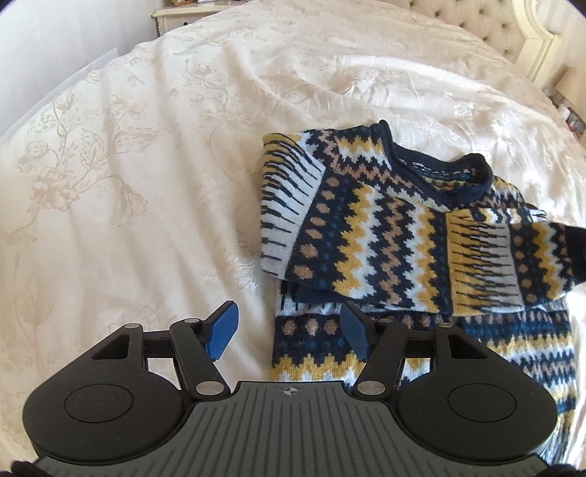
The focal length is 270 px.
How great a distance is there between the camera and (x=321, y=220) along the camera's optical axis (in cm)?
23.9

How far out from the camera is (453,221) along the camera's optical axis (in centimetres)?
26.8

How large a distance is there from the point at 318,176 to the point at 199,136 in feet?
0.471

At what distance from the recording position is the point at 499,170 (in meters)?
0.350

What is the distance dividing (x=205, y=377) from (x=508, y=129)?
2.400 feet

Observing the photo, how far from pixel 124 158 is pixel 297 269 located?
0.218 meters

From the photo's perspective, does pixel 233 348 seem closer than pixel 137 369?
No

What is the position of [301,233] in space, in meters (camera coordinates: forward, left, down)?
(0.227, -0.011, -0.010)

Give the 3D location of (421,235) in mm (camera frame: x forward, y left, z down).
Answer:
(249, -133, -10)

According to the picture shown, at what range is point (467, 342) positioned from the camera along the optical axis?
0.075m

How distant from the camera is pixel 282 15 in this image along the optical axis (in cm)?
63.6

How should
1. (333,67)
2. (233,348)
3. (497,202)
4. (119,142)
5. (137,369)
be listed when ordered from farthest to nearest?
1. (333,67)
2. (497,202)
3. (119,142)
4. (233,348)
5. (137,369)

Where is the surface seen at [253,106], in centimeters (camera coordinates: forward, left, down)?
(33.4, 4.7, -18.9)

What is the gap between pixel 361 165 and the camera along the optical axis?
0.292m

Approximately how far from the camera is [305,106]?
344mm

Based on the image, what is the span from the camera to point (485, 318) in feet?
0.682

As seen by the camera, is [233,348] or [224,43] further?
[224,43]

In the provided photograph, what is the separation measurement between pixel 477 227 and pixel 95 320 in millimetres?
403

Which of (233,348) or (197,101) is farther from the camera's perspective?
(197,101)

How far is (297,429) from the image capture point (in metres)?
0.048

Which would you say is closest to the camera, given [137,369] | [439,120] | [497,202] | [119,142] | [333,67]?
[137,369]

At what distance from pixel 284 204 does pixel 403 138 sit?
0.223 m

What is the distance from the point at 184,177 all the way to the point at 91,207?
10.3 cm
